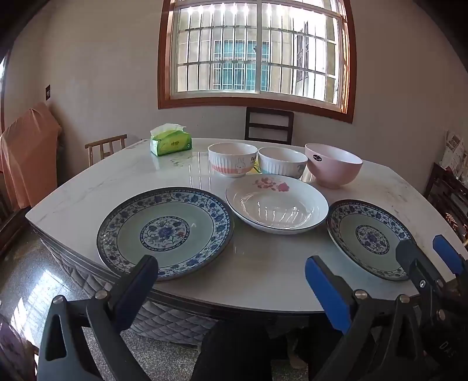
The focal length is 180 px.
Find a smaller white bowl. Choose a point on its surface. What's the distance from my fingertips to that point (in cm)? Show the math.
Where the fingertips would meet: pixel (230, 249), depth ≈ 13.1 cm
Smaller white bowl: pixel (275, 160), depth ≈ 34.4 cm
Ahead = object depth − fingertip depth = 34.4 − 13.1 = 21.3 cm
Right of the fingertips ≈ 8.9 cm
Down from the fingertips ≈ -11.8 cm
Total distance = √(ahead² + right² + down²) = √(21.3² + 8.9² + (-11.8)²) = 25.9 cm
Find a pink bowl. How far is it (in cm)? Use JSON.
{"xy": [335, 167], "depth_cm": 32.4}
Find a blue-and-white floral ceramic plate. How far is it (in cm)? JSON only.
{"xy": [182, 226], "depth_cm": 25.3}
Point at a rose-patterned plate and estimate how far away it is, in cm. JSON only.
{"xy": [275, 204], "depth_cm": 32.0}
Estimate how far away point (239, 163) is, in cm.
37.0
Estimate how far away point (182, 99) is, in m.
1.17
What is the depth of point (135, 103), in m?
1.20
